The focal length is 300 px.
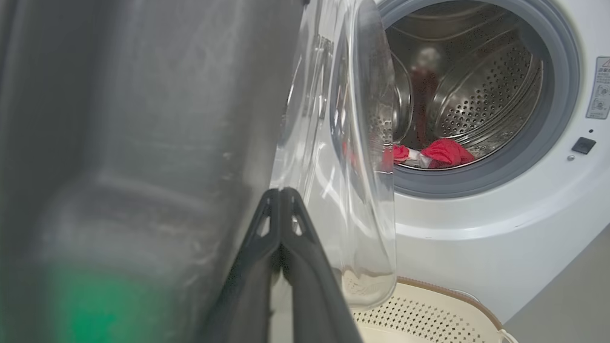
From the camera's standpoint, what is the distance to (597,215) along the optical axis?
1.563 ft

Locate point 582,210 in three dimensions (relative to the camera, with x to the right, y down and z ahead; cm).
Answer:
(43.0, 6.1, 47.8)

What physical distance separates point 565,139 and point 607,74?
9.8 centimetres

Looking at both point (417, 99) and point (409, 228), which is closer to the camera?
point (409, 228)

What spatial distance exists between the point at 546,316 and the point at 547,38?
718 millimetres

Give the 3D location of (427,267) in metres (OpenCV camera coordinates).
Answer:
(0.247, 0.196, 0.617)

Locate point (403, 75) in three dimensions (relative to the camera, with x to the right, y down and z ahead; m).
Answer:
(0.260, -0.255, 0.811)

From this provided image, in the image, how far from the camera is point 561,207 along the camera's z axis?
0.488m

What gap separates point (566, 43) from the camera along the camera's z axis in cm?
39.6

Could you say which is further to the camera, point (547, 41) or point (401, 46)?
point (401, 46)

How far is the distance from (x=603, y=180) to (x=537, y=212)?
0.324ft

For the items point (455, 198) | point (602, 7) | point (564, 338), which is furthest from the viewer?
point (564, 338)

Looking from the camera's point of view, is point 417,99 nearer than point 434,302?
No

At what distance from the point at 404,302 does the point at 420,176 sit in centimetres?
26.9

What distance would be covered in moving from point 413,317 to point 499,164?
0.364 meters

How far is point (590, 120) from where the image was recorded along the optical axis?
0.435 meters

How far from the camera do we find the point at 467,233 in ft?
1.849

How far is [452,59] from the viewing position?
30.08 inches

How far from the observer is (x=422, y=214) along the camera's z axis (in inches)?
22.96

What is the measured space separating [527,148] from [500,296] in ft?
1.042

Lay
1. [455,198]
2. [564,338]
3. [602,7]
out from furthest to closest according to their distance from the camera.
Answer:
[564,338]
[455,198]
[602,7]

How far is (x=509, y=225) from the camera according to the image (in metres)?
0.532

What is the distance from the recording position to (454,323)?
62.7 cm
